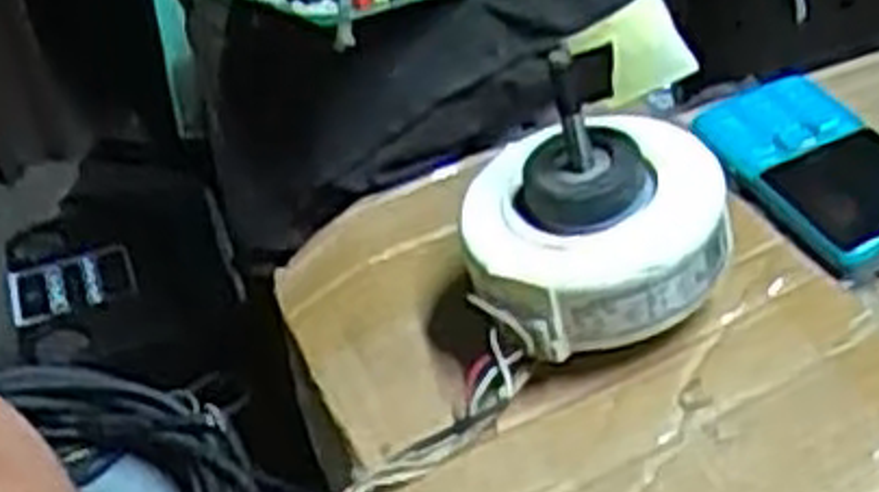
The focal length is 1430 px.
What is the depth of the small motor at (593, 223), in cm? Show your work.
Edges: (683, 127), (530, 358)
Physical size ≈ 9.3 cm
Size in pixels = √((683 − 530)² + (358 − 127)²) = 277 px
Depth = focal length × physical size / size in pixels = 1430 × 9.3 / 277 = 48.0 cm
